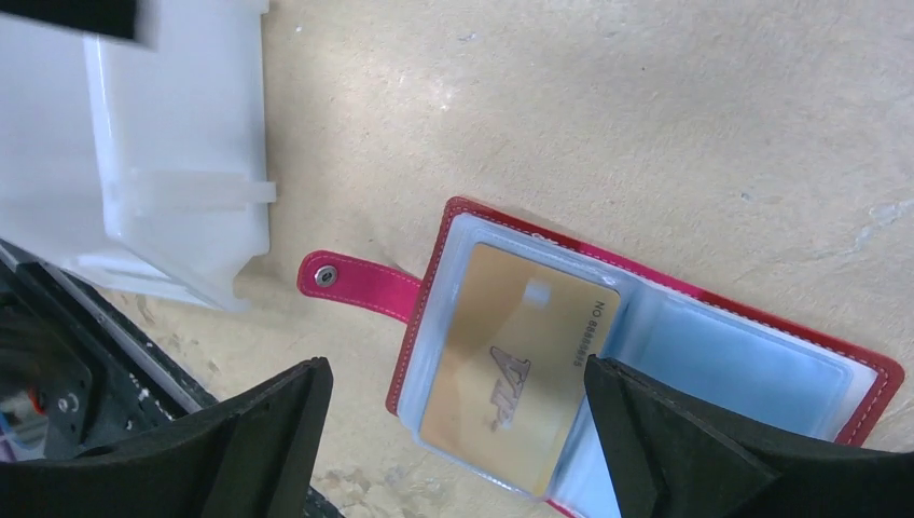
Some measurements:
how far do the fingers have to go forward to get to the white bin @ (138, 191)
(A) 31 mm
(B) 64 mm
(C) 15 mm
(B)
How far must the end effector move forward until its tips are level with the yellow card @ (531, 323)?
(A) 14 mm
(B) 25 mm
(B)
how much do we shift the wrist sideways to center the fingers on the yellow card
(A) left by 26 mm
(B) right by 26 mm
(B)
